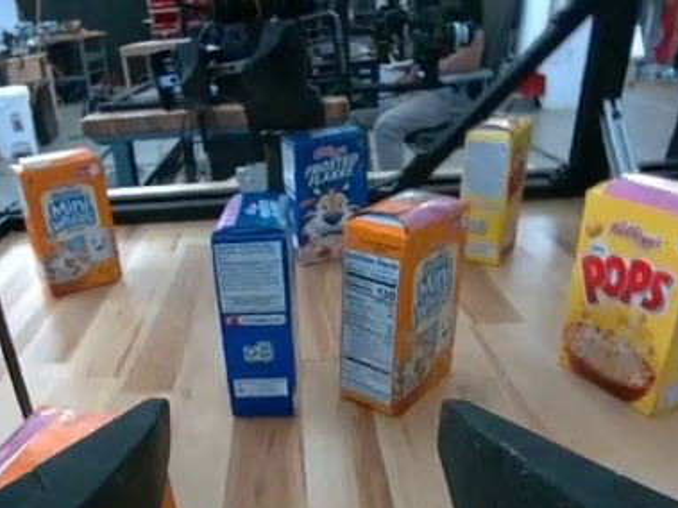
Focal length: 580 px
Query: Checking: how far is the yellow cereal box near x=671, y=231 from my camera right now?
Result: approximately 30.1 cm
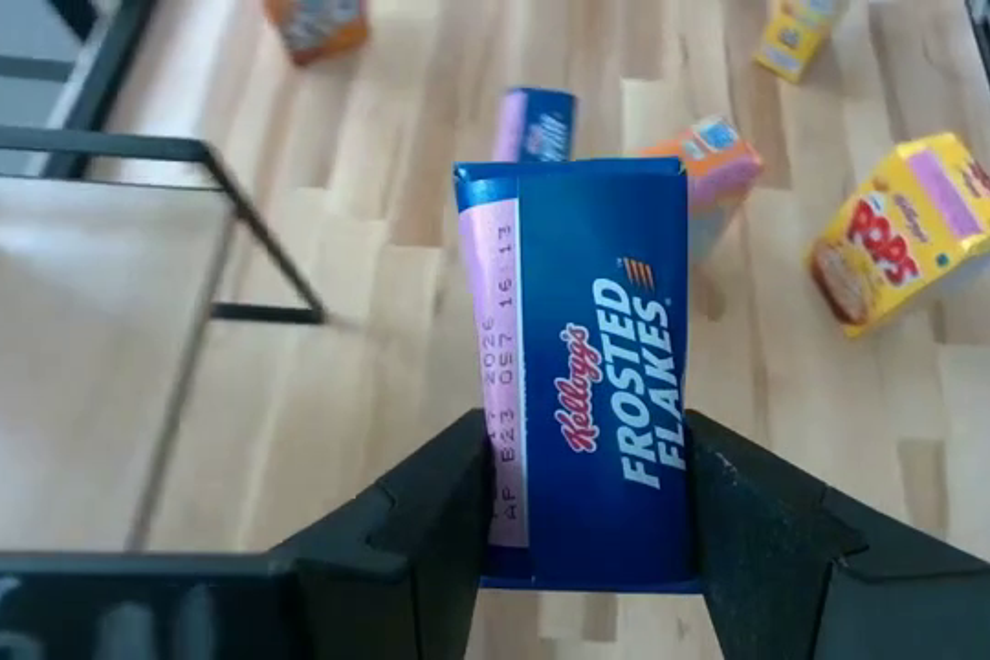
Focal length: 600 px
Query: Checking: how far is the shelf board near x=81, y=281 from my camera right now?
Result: approximately 25.4 cm
